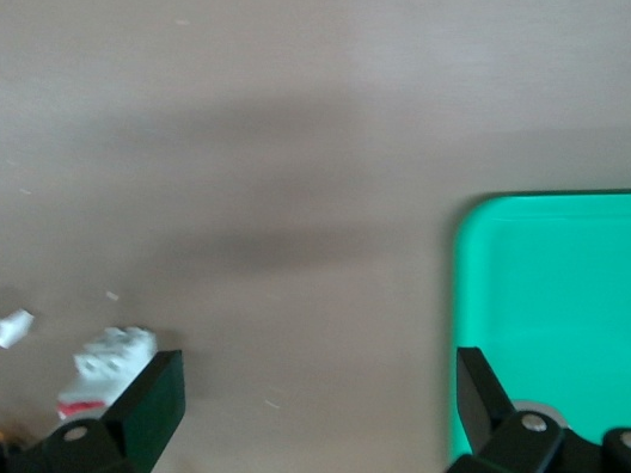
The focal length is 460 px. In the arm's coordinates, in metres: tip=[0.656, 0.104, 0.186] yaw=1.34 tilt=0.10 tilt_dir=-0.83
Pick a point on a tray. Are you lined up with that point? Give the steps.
Tray: pixel (611, 305)
Going straight down, the gripper lands at: (348, 217)
Offset right in the image ≈ 0.203 m
Offset up in the image ≈ -0.072 m
Image right, in the arm's axes = (cos(yaw), sin(yaw)) = (cos(1.34), sin(1.34)) = (0.229, 0.973)
Image up, in the arm's axes = (-sin(yaw), cos(yaw)) = (-0.973, 0.229)
Move = offset right × image right + offset up × image up = 0.203 × (0.229, 0.973) + (-0.072) × (-0.973, 0.229) = (0.117, 0.181) m
New position = tip + move = (0.656, 0.104) + (0.117, 0.181) = (0.773, 0.285) m
Distance to move = √(0.117² + 0.181²) = 0.216 m
Lined up (within 0.02 m)? 0.216 ≥ 0.02, so no
